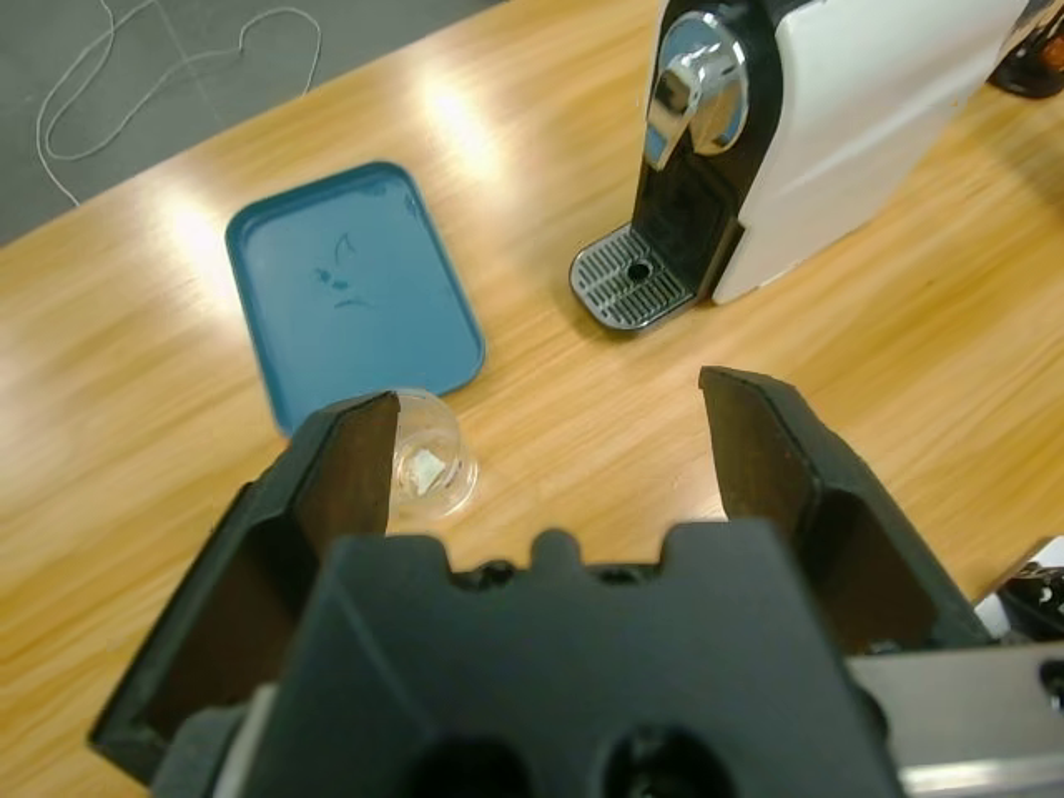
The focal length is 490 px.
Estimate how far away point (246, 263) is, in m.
0.43
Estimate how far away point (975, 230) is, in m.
0.42
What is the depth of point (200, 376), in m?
0.40
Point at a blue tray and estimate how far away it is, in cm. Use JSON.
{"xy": [356, 308], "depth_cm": 41.2}
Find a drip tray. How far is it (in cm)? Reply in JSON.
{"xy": [619, 278], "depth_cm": 38.6}
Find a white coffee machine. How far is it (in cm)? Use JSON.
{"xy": [792, 108], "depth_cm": 22.6}
